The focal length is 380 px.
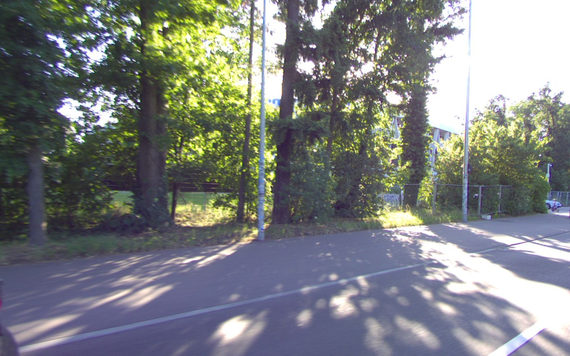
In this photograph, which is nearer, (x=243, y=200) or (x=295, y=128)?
(x=295, y=128)

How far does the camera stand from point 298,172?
14060 mm

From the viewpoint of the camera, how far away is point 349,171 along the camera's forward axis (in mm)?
17937

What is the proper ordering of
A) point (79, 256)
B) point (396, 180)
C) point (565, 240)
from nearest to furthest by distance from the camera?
point (79, 256), point (565, 240), point (396, 180)

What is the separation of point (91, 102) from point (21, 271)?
8979mm

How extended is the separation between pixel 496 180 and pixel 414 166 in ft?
17.7

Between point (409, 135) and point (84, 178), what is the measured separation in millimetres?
19720

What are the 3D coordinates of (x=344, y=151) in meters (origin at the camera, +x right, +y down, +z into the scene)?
(2.91, -1.25, 18.84)

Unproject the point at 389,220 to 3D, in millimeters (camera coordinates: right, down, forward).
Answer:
(4635, 1819, 16932)

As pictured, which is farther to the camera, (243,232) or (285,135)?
(285,135)

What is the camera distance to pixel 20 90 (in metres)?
8.11

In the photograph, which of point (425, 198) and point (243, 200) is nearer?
point (243, 200)

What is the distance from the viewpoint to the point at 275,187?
48.2 ft

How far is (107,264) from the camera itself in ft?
25.7

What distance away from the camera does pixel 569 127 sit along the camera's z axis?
203ft

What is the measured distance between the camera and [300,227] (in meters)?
13.9

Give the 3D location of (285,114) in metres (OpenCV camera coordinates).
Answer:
(0.03, -2.23, 14.12)

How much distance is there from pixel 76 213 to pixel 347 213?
12485mm

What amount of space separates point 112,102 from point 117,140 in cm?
293

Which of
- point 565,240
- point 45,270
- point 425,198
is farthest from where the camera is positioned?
point 425,198

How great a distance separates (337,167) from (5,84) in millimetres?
15793

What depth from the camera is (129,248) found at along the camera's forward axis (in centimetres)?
934

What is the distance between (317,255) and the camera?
917cm
